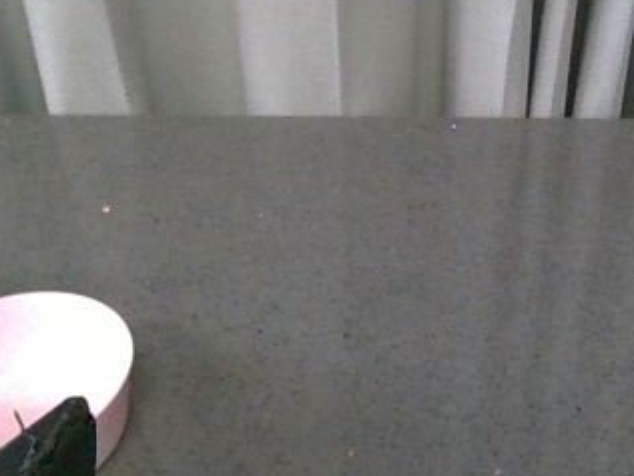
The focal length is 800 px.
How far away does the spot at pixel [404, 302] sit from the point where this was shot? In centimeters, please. The z-distance from the camera to the spot at pixel [404, 302] is 49.0 cm.
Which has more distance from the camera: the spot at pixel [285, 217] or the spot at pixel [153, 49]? In terms of distance to the camera, between the spot at pixel [153, 49] and the spot at pixel [285, 217] the larger belongs to the spot at pixel [153, 49].
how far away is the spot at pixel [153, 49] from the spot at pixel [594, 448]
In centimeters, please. The distance of the spot at pixel [594, 448] from the spot at pixel [153, 49] is about 51.5 cm.
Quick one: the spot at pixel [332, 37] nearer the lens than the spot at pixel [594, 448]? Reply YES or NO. NO
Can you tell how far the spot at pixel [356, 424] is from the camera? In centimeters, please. The spot at pixel [356, 424] has a depth from the camera of 40.7 cm.
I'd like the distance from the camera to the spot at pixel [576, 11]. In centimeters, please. The distance from the camera to the spot at pixel [576, 11] is 64.5 cm.
